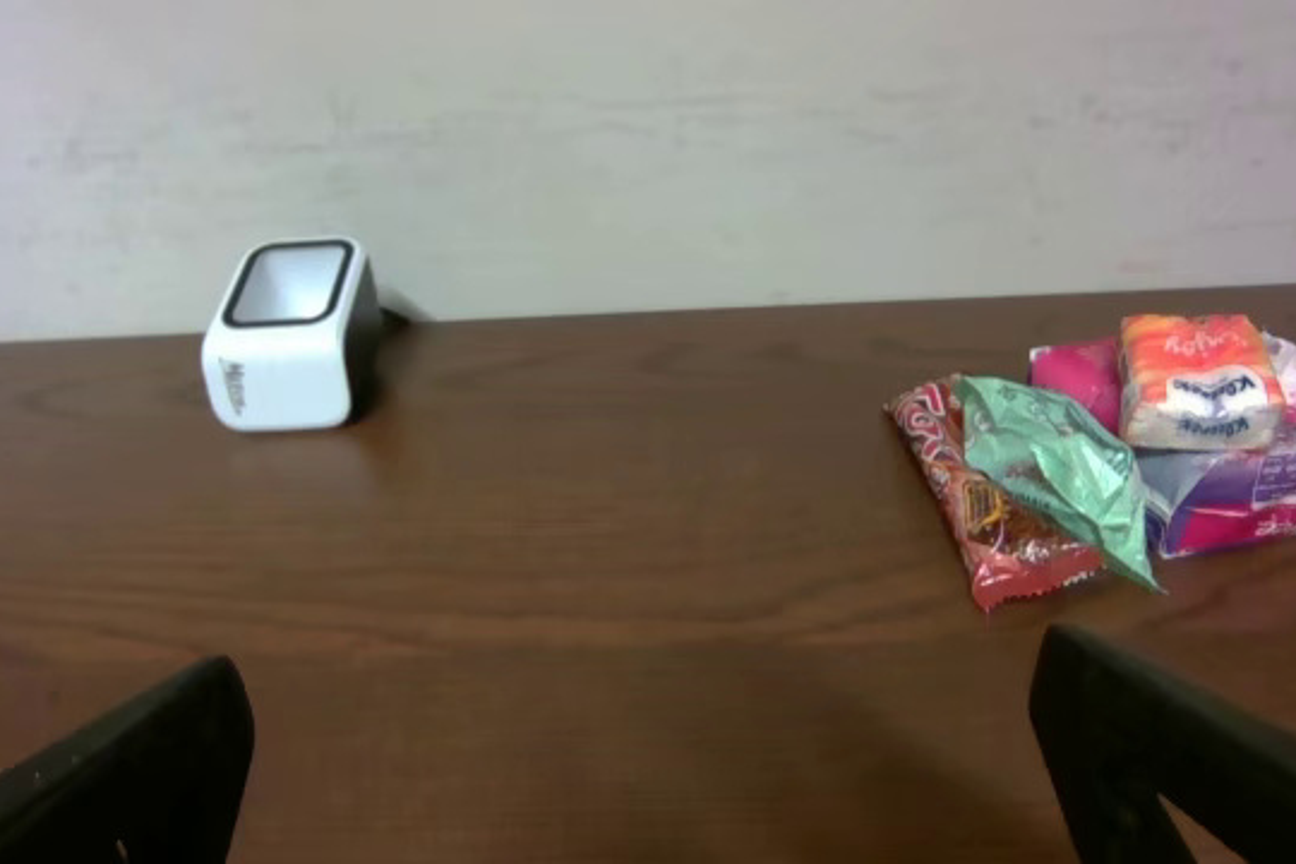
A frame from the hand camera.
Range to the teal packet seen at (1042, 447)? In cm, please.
About 34.7cm from the camera.
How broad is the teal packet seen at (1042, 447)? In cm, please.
Around 4.8cm across.
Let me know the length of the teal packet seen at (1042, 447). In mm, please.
My estimate is 106mm.
